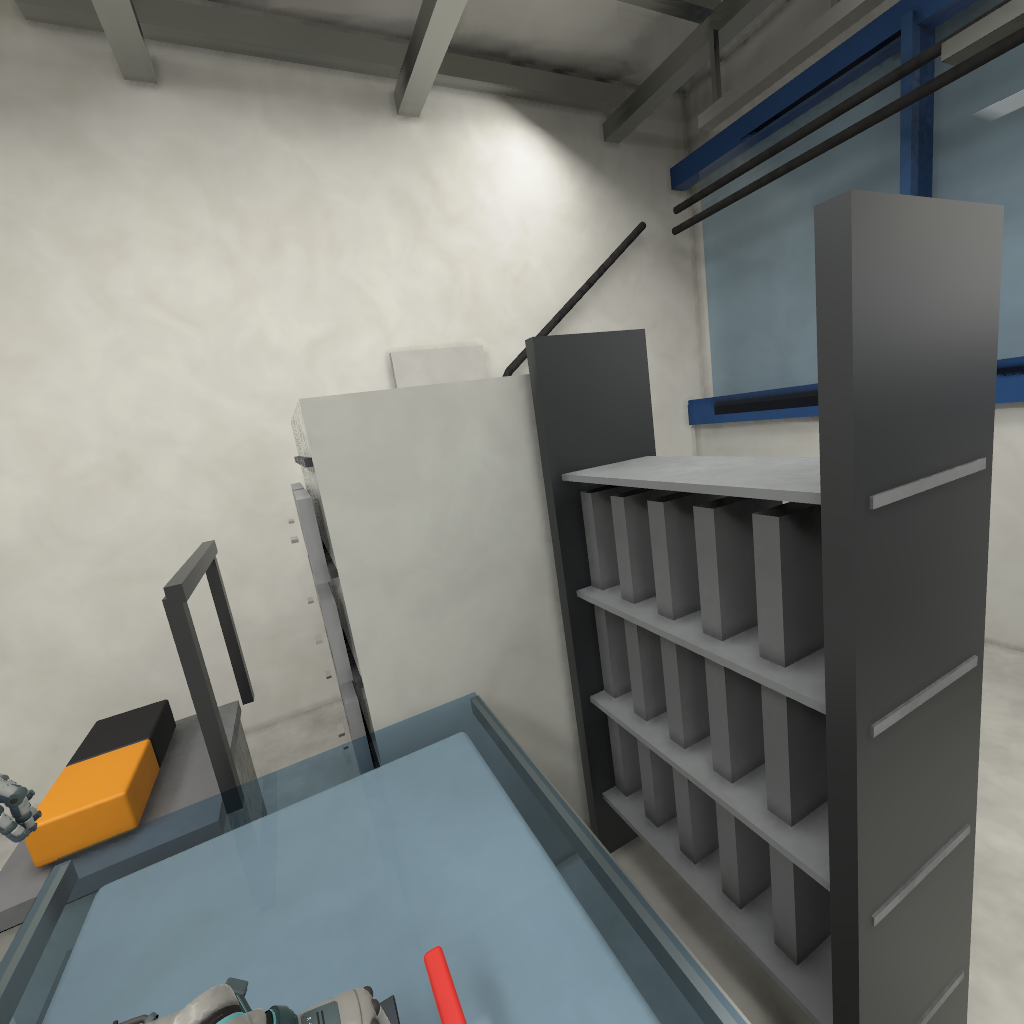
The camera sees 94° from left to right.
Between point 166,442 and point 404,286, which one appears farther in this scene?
point 404,286

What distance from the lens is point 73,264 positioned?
240.1 centimetres

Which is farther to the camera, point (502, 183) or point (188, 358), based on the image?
point (502, 183)

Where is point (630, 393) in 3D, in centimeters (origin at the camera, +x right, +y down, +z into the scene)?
(40.4, -40.4, 162.5)

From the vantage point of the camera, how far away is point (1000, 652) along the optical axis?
266.6cm

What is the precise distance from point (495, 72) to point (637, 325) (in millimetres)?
1945

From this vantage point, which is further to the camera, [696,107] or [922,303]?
[696,107]

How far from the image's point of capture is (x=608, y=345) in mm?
1565

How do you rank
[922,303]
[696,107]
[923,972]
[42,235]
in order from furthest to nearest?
[696,107] → [42,235] → [923,972] → [922,303]

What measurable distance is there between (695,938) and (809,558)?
1334mm

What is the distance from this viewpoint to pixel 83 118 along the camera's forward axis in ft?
7.74

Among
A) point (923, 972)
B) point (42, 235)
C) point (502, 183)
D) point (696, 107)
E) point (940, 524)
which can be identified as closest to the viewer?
point (940, 524)

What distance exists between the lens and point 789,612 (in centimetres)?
99.7

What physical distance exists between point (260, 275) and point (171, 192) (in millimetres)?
537

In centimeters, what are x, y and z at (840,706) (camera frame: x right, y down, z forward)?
(55.9, 33.1, 81.0)

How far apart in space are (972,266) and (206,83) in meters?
3.53

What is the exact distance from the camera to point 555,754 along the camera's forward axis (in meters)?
1.75

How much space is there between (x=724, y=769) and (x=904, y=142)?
3.32 meters

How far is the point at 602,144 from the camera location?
362.9 centimetres

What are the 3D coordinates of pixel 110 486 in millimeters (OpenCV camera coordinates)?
(-2158, -137, 2561)

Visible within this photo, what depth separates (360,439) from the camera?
1329 millimetres

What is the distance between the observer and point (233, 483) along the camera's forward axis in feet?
9.22

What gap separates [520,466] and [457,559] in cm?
36.3
